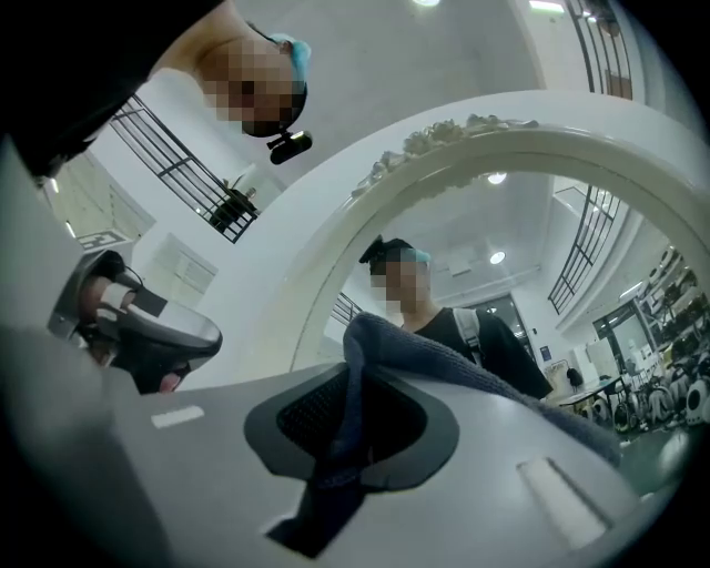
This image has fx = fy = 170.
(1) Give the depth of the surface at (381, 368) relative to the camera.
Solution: Its depth is about 0.097 metres.
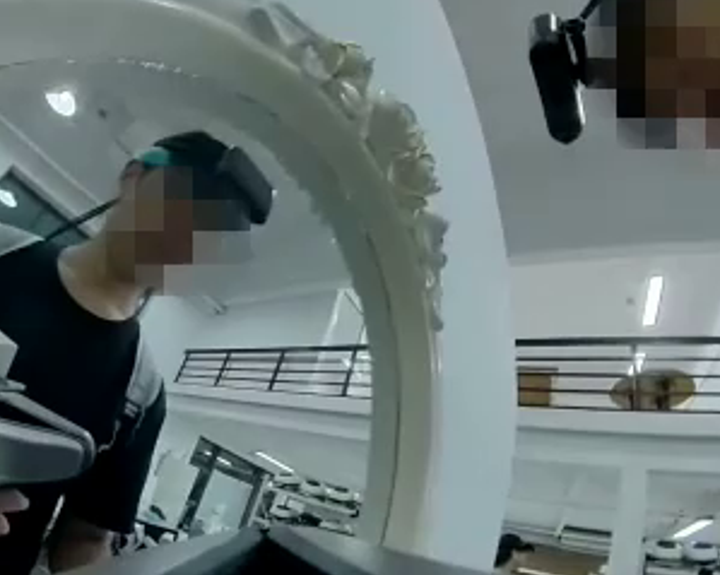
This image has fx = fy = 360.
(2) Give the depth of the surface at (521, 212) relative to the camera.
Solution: Its depth is about 4.235 metres.
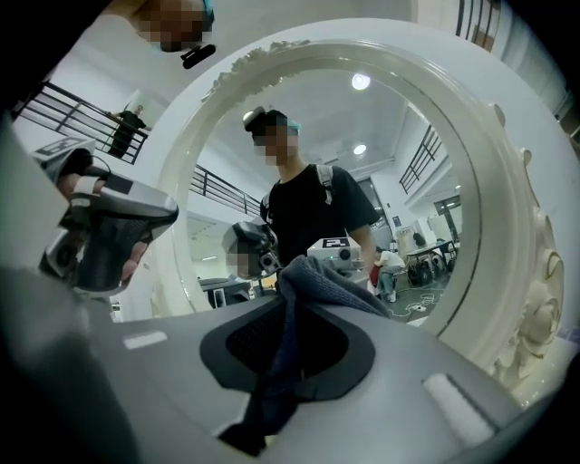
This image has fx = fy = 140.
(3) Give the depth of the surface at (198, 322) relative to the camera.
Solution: Its depth is about 0.056 metres.
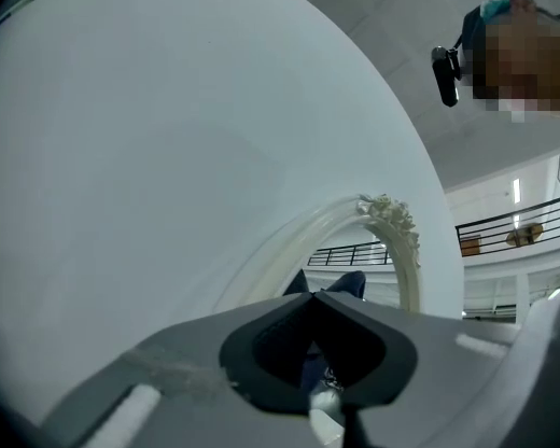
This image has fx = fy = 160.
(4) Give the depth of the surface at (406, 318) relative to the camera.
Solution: Its depth is about 0.058 metres.
